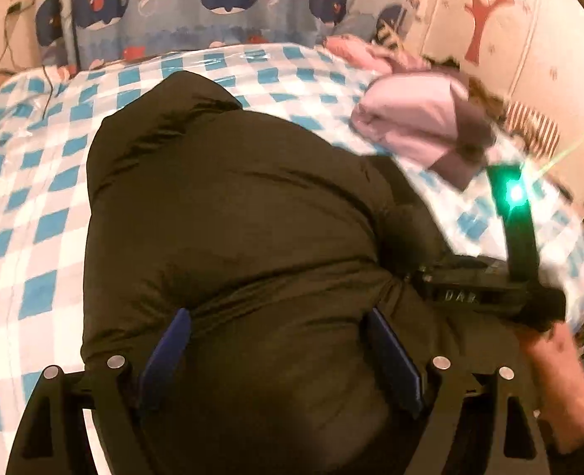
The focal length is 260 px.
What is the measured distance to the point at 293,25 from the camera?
785 millimetres

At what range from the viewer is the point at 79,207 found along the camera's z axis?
264 millimetres

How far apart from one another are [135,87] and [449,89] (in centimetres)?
70.4

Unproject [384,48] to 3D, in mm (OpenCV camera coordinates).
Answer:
(455, -897, 923)

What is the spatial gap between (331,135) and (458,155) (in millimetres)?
261

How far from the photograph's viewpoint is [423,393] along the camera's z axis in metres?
0.06

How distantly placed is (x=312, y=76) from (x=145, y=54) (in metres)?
0.60

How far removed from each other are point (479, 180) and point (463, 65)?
1.27m

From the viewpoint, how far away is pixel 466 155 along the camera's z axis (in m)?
0.42

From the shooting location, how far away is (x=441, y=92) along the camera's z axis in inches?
15.72

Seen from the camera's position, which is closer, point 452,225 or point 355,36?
point 452,225

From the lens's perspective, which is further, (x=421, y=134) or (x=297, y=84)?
(x=297, y=84)

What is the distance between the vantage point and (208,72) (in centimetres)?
53.6

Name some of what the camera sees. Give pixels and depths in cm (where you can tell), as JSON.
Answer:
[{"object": "whale curtain", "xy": [179, 15]}, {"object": "folded pink garment", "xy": [413, 118], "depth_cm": 42.3}, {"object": "bed", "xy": [3, 227]}]

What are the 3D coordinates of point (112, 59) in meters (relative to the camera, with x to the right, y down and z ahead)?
(-0.636, -0.656, 0.594)

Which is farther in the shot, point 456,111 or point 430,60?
point 430,60

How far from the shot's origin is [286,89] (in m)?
0.55

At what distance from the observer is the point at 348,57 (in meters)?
0.81
